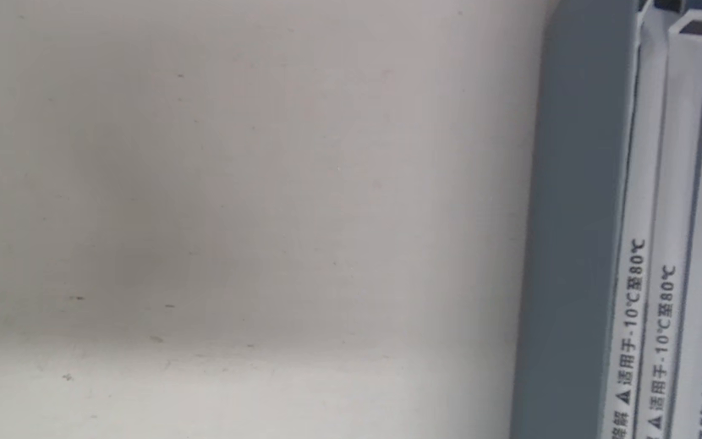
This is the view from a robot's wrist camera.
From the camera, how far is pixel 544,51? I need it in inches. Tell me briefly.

Approximately 7.5 inches.

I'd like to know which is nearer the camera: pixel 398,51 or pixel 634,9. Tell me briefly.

It's pixel 634,9.

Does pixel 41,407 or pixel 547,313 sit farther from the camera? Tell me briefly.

I'd go with pixel 547,313.

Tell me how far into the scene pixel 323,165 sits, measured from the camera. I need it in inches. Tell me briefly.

6.6 inches.

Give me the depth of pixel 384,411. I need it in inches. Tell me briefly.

Pixel 384,411 sits about 6.8 inches away.

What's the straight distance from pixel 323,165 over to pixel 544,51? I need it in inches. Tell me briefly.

2.9 inches or so.

